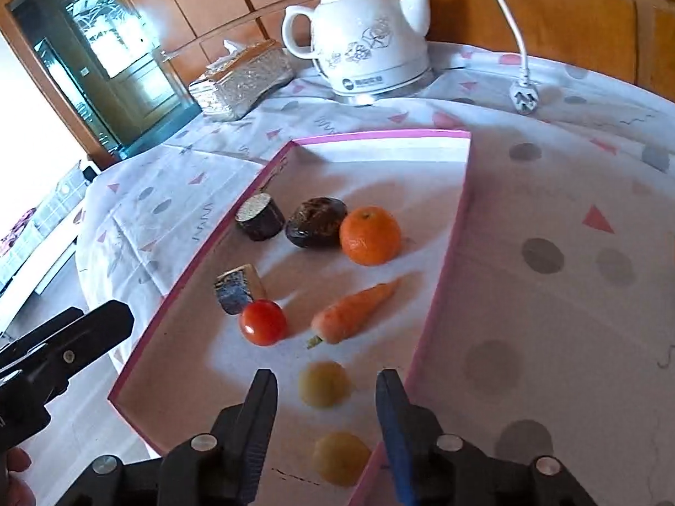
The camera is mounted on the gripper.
**A gripper starting at the camera moves straight at a fixed speed. Which of the carrot or the white kettle takes more time to reach?**
the white kettle

**With equal real widths, which would appear narrower in the image: the white kettle or the tomato @ (262, 322)?**
the white kettle

**If x increases rightward in the image, is the image x of the tomato @ (262, 322) minus the image x of the white kettle negative or positive?**
negative

**If the picture were reflected across its vertical centre line, is the white kettle then to the right or left of the tomato @ (262, 322)?**
left

